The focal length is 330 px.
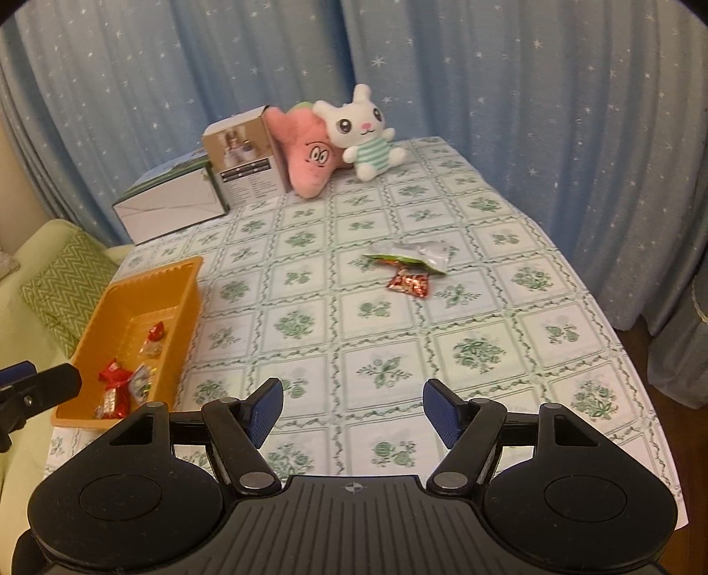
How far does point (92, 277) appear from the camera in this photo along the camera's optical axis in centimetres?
103.7

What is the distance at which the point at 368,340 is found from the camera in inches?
14.42

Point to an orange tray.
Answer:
(186, 288)

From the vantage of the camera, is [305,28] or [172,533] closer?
[172,533]

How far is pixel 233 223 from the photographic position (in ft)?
2.06

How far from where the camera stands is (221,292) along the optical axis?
1.582 feet

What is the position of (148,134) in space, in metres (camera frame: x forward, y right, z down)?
(0.851, -0.691, -0.581)

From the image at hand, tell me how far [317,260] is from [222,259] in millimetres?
185

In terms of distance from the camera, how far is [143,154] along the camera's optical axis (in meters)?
0.92

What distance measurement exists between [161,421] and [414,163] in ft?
2.25

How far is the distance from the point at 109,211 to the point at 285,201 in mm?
1081

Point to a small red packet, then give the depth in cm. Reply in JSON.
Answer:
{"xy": [409, 283], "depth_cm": 39.7}

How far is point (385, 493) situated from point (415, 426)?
0.829 ft

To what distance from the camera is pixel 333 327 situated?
0.39m

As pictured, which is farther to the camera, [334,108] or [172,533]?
[334,108]

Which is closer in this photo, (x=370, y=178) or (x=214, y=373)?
(x=214, y=373)

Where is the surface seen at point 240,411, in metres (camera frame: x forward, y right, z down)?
(0.095, -0.035, 0.032)

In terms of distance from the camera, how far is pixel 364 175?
0.60 m

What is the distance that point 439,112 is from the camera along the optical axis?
0.73m
